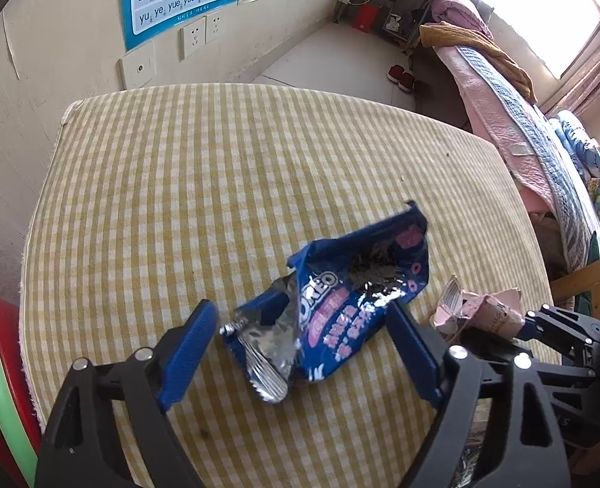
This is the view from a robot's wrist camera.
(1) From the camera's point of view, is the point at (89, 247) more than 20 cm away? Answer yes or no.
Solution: no
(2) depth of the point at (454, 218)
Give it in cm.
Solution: Depth: 19.1 cm.
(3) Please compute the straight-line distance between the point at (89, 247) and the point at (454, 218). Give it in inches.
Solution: The distance is about 10.8 in.
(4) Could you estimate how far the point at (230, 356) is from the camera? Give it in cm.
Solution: Approximately 11.3 cm.
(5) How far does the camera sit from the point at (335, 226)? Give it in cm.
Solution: Approximately 15.4 cm.
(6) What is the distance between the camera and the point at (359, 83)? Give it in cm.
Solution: It's roughly 105.3 cm from the lens.
